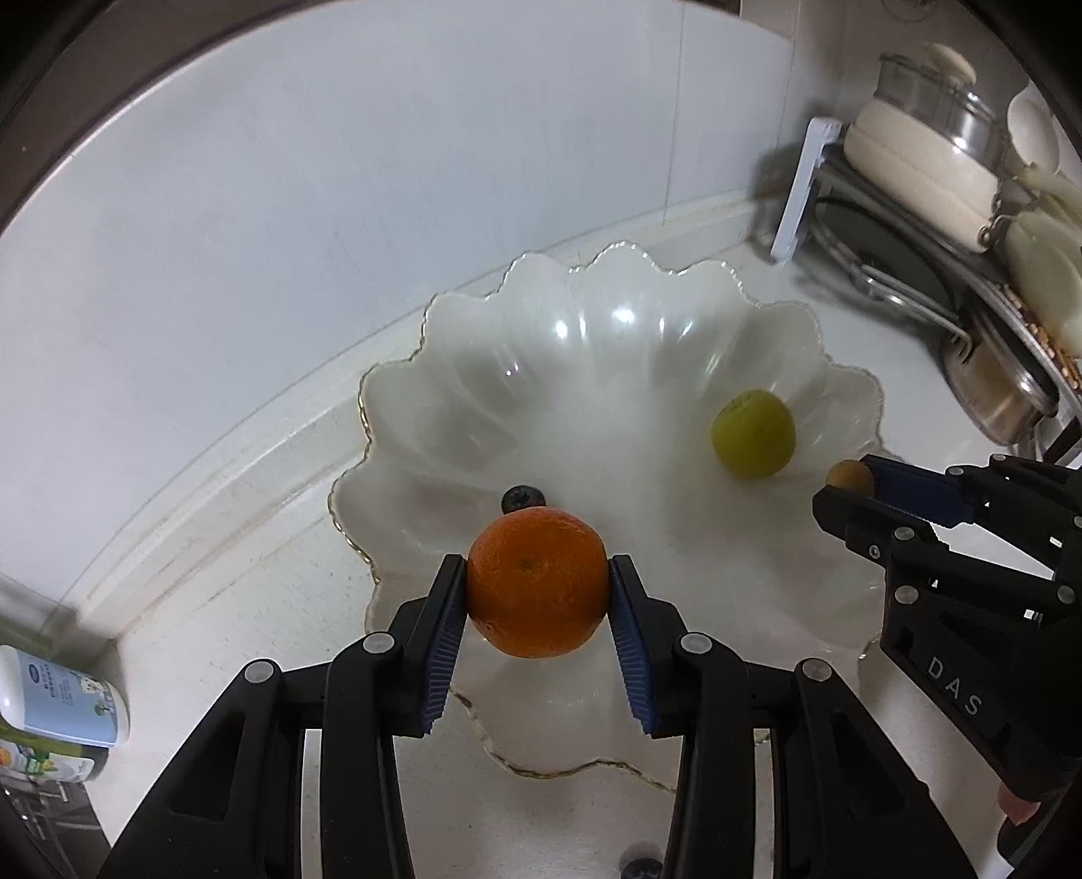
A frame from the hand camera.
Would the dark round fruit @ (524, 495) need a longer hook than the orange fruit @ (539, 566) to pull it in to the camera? Yes
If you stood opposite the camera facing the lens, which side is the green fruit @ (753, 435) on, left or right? Left
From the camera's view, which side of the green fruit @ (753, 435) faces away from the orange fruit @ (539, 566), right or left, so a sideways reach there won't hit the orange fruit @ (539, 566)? Right
